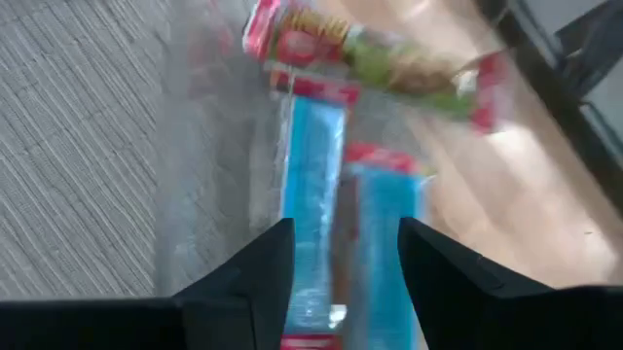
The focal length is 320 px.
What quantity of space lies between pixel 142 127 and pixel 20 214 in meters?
0.054

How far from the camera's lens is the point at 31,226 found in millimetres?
119

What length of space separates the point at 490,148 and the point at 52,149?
228 millimetres

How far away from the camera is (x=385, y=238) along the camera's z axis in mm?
130

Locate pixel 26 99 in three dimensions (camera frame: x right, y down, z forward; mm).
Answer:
(-117, -30, 126)

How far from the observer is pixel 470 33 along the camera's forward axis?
0.203 m

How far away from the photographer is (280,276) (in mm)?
81

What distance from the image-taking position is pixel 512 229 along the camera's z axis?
19.6cm

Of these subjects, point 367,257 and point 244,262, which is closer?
point 244,262

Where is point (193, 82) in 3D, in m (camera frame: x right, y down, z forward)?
(-0.058, -0.044, 0.147)

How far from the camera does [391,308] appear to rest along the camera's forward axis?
0.410 ft

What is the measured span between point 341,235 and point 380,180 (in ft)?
0.096

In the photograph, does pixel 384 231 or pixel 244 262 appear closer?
pixel 244 262

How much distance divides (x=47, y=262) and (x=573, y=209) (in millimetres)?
291

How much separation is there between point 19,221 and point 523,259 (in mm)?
254

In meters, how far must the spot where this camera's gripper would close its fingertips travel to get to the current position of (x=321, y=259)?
0.021

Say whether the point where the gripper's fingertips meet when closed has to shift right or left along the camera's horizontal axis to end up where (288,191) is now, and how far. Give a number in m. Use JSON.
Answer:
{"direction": "left", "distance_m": 0.022}

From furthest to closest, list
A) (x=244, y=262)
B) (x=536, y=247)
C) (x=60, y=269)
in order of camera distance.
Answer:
(x=536, y=247), (x=60, y=269), (x=244, y=262)

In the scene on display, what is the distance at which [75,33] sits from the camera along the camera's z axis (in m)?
0.135

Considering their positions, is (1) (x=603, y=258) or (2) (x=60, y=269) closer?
(2) (x=60, y=269)

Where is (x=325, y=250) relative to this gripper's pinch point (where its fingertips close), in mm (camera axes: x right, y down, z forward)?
(-7, 11, 14)

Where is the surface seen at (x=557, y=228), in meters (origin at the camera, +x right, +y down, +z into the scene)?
(0.157, 0.035, 0.205)

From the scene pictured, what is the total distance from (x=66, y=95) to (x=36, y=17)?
0.036 metres

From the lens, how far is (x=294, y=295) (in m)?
0.116

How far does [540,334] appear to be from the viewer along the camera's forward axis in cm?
4.6

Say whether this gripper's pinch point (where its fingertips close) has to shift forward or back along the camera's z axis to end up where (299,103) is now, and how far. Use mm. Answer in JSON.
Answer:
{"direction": "forward", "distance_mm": 23}

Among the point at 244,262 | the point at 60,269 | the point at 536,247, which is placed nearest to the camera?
the point at 244,262
